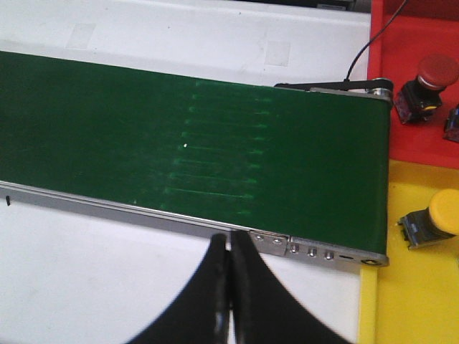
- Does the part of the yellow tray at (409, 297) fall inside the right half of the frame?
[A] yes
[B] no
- [A] yes
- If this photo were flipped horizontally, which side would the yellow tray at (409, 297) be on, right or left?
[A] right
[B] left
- [B] left
